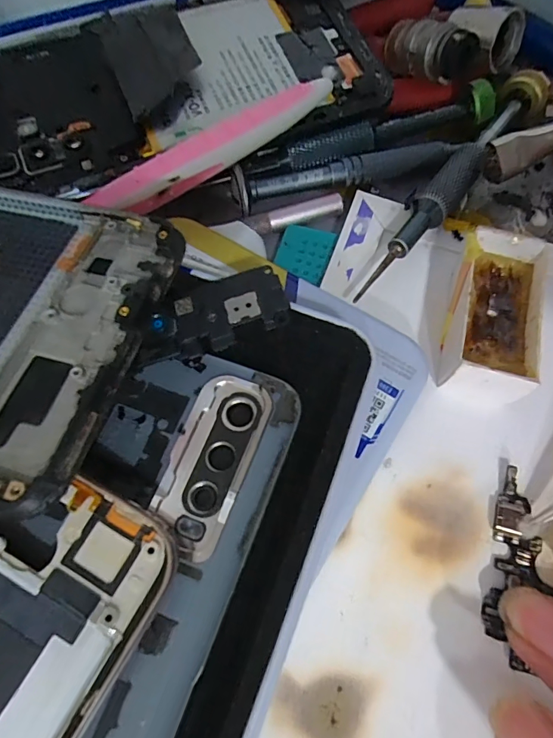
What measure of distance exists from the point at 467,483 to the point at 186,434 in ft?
0.25

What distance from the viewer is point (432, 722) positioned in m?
0.09

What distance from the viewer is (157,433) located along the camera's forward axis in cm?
10.0

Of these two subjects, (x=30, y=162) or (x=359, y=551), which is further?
(x=30, y=162)

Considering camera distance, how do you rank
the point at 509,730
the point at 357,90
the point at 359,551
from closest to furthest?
the point at 509,730
the point at 359,551
the point at 357,90

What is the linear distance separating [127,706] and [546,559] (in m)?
0.10

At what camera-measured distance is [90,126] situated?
0.480 ft

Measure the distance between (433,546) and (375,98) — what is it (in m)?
0.15

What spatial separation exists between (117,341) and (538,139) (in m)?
0.16

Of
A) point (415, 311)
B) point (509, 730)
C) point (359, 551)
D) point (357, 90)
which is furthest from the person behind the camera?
point (357, 90)

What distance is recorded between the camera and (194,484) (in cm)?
9.5

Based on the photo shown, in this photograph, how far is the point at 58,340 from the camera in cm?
9.0

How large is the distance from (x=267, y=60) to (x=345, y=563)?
174 mm

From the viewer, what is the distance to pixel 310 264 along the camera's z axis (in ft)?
0.47

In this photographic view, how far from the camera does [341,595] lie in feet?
0.33

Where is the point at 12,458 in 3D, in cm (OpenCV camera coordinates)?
(-5.0, 1.7, 7.8)

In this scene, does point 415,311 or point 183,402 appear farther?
point 415,311

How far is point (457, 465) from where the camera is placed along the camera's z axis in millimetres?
112

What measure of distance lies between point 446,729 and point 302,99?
0.596 feet

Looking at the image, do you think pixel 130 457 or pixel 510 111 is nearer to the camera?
pixel 130 457

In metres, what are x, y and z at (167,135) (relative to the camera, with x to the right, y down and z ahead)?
(-0.037, -0.080, 0.147)

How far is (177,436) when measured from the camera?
99 millimetres

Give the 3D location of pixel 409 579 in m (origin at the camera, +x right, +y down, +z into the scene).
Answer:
(0.034, 0.053, 0.101)
